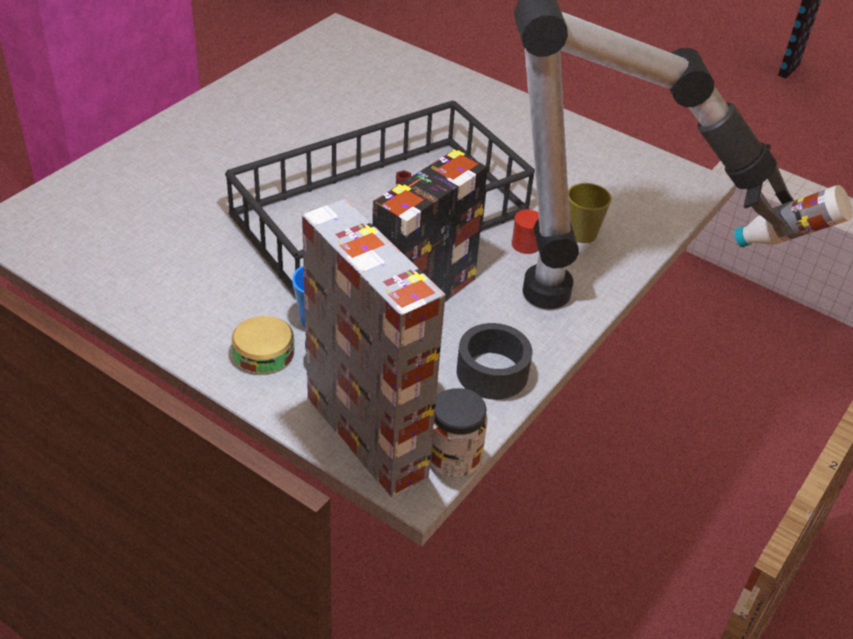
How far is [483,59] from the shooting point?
3.474 metres

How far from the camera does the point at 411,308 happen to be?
44.01 inches

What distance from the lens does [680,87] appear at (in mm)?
1416

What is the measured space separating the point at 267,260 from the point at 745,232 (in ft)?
2.340

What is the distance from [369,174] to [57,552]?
771 mm

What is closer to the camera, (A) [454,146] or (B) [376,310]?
(B) [376,310]

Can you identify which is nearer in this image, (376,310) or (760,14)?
(376,310)

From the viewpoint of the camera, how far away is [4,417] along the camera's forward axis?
4.389 ft

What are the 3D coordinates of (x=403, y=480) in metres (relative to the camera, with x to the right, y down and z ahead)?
(-0.028, 0.198, 1.318)

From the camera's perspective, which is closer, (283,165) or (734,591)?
(283,165)

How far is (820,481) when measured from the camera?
3.381 ft

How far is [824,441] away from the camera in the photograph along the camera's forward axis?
2367 mm

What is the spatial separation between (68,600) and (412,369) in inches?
30.27

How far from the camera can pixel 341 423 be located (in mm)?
1364

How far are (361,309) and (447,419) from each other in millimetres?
197

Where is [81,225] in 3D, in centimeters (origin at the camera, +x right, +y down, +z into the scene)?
(-53.6, -14.7, 167.0)

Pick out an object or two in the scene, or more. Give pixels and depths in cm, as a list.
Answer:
- can (262, 344): 145.6 cm
- cup (587, 210): 164.8 cm

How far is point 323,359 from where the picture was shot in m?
1.333
